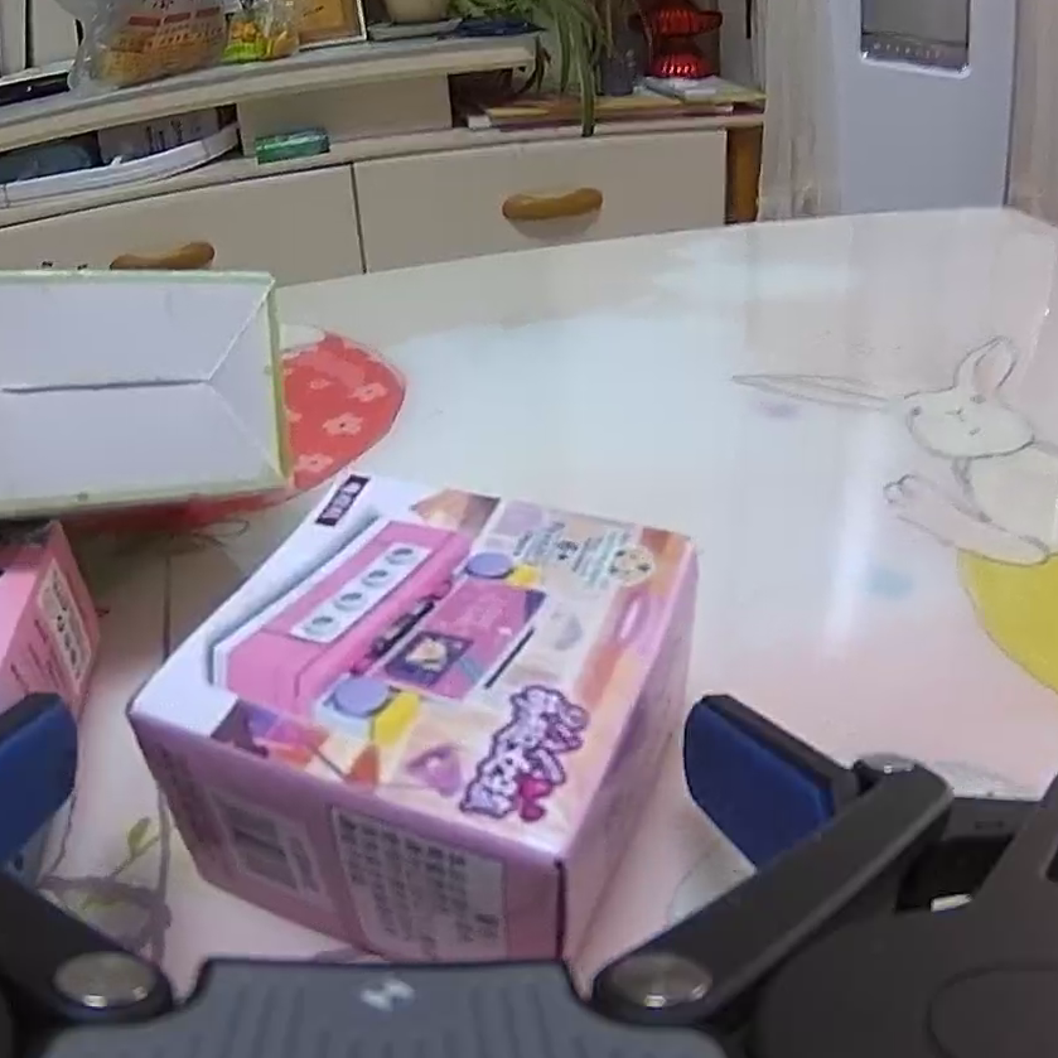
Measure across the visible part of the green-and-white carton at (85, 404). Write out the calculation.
True size ≈ 4.9 cm
Edge pixels: (78, 271), (92, 514)
Size in the image = √((92 - 78)² + (514 - 271)²) = 243 px
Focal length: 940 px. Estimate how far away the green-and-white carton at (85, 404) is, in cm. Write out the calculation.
Depth = focal length × true size / size in the image = 940 × 4.9 / 243 = 19.0 cm
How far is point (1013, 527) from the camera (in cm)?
20.0
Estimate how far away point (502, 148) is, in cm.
115.2
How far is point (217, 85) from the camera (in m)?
1.08
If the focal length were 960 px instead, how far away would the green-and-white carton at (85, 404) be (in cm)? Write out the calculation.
Depth = focal length × true size / size in the image = 960 × 4.9 / 243 = 19.4 cm
